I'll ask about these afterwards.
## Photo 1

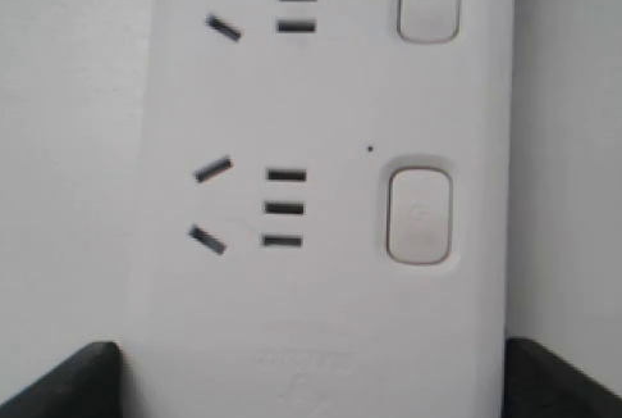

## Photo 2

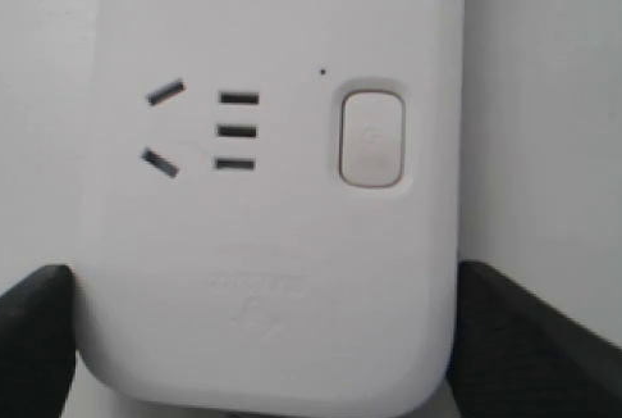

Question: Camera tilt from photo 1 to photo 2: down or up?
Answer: down

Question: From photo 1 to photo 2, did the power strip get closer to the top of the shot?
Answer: yes

